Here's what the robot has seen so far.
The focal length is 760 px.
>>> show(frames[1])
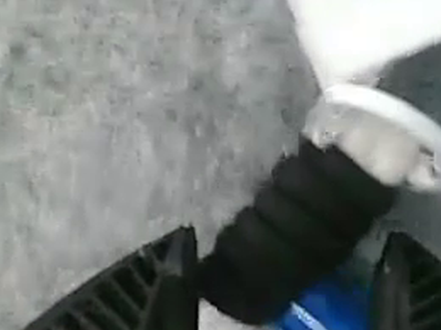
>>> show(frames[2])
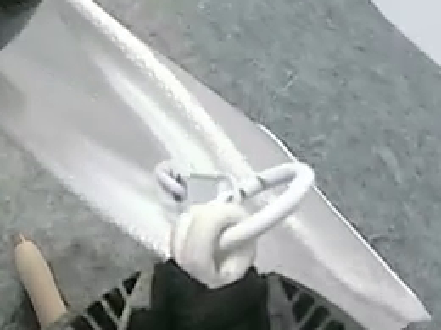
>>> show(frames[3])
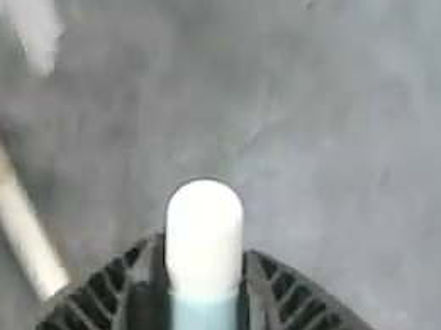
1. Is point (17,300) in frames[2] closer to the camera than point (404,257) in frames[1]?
No
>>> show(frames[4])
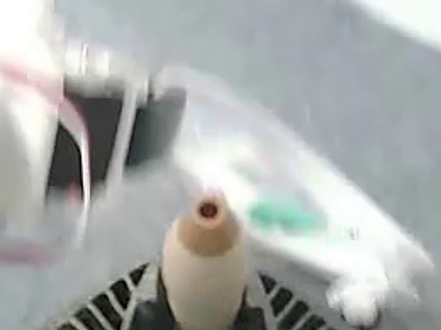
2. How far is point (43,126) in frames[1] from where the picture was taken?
15.5 centimeters
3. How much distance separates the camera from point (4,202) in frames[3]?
26.6 centimeters
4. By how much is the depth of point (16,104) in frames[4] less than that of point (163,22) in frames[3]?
9.4 centimeters
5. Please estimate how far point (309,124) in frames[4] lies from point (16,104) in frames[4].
34.4 centimeters
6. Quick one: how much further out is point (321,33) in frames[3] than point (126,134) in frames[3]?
5.1 centimeters
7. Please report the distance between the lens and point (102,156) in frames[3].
28.6 centimeters
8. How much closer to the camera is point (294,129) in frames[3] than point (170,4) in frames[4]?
34.2 centimeters
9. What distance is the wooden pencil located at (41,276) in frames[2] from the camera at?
28.0 centimeters
